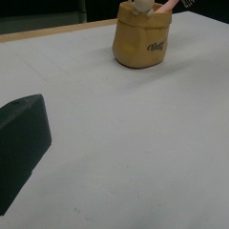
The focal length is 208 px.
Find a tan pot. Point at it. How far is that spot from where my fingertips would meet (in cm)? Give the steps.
Where the fingertips would meet: at (151, 106), depth ≈ 10.8 cm
Tan pot: at (141, 36), depth ≈ 27.7 cm
Ahead = object depth - fingertip depth = 27.7 - 10.8 = 16.9 cm
Right of the fingertips ≈ -0.6 cm
Down from the fingertips ≈ -10.0 cm
Straight-line distance = √(ahead² + right² + down²) = √(16.9² + (-0.6)² + (-10.0)²) = 19.6 cm
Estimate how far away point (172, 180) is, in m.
0.16
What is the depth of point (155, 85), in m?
0.28
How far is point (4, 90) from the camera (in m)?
0.23
